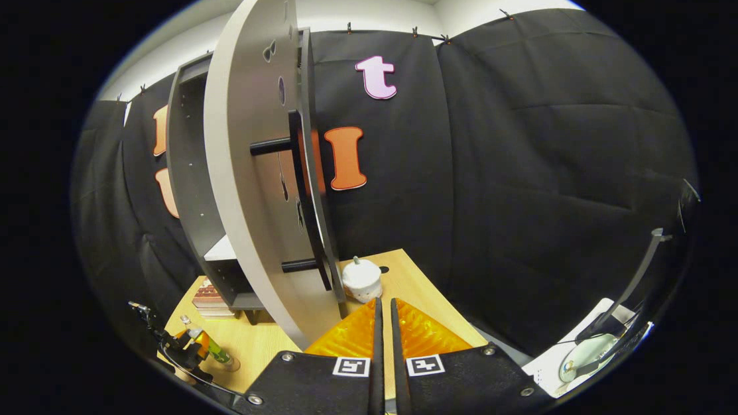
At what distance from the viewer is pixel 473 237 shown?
0.442m

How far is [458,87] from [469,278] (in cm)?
52.3

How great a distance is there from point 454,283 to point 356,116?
533 millimetres

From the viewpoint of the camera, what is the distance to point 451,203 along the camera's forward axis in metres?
0.485

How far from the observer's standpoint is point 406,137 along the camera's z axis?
1.409 feet

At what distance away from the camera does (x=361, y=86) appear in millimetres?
383

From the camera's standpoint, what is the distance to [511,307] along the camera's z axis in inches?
13.69

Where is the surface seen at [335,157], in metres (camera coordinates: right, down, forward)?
(-0.066, -0.112, 0.408)

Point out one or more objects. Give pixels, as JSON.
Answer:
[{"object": "black handle", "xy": [303, 192]}, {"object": "computer mouse", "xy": [585, 358]}, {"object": "door", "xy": [254, 179]}, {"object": "bottle", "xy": [215, 353]}]

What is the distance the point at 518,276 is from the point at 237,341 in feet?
1.730

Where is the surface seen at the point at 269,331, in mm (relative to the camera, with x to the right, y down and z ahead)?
(-159, 219, 254)

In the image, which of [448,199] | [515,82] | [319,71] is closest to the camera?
[515,82]

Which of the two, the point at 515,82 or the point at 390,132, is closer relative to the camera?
the point at 515,82

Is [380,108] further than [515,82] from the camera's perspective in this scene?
Yes

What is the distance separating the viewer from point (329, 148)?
404 millimetres

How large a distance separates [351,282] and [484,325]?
1.423 feet

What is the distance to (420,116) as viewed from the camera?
421 mm

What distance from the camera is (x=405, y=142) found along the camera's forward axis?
432 mm
